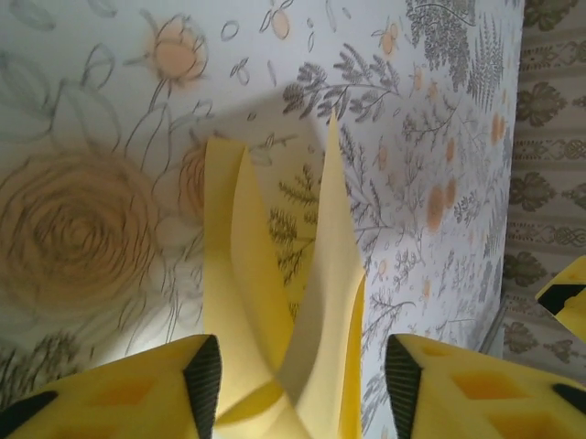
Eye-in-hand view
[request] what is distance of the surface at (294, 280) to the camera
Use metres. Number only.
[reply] 0.154
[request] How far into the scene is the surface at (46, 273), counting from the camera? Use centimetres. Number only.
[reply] 8.1
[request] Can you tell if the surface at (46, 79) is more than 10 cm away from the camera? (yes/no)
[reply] no
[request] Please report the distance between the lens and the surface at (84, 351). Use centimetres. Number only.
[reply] 9.0
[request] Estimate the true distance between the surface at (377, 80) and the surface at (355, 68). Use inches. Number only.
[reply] 0.9
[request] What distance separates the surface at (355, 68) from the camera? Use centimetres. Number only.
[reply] 17.4
